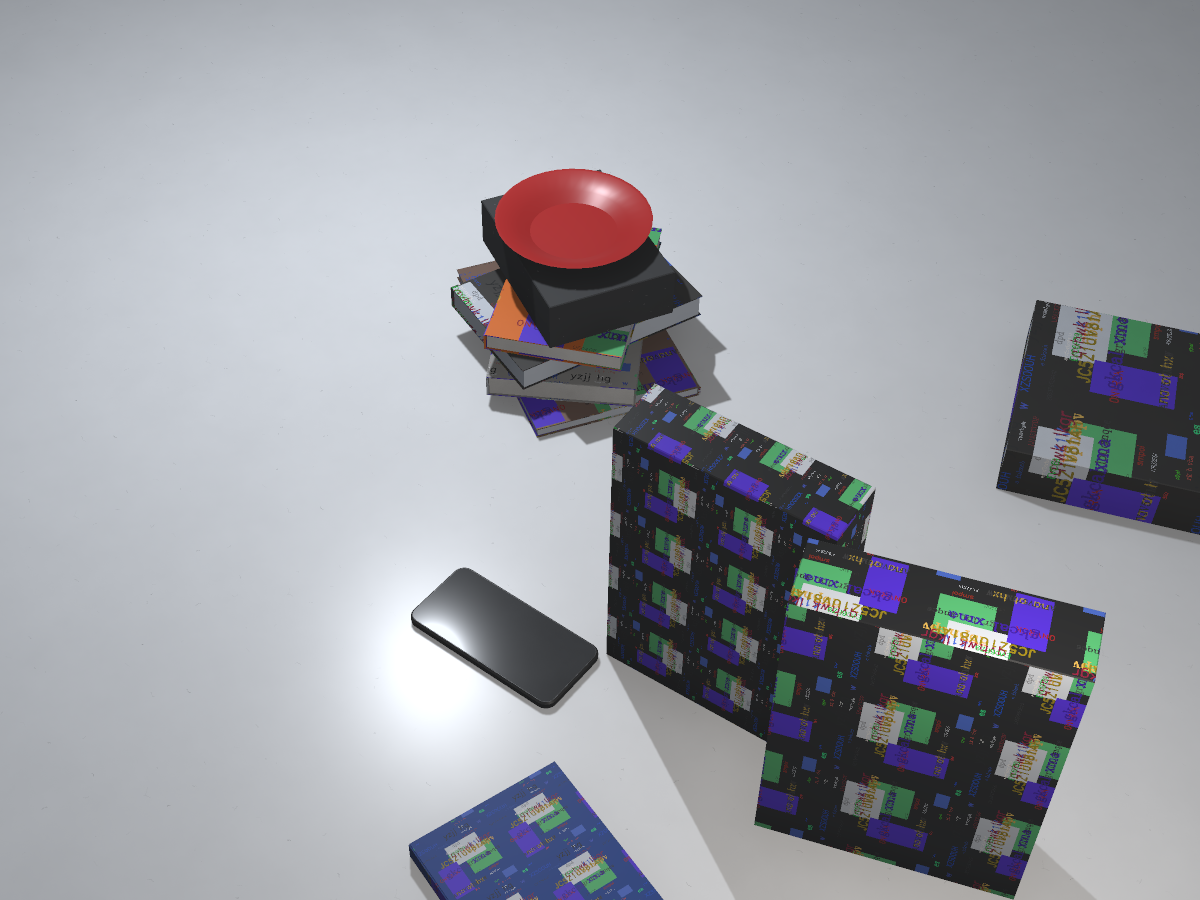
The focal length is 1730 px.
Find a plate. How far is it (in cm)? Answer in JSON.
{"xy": [573, 218], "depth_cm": 159.2}
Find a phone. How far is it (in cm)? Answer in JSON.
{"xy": [505, 637], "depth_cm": 140.9}
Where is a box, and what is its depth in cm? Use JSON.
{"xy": [714, 550], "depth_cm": 123.8}
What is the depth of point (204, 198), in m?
1.809
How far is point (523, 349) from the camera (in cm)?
156.5
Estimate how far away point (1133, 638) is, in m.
1.429
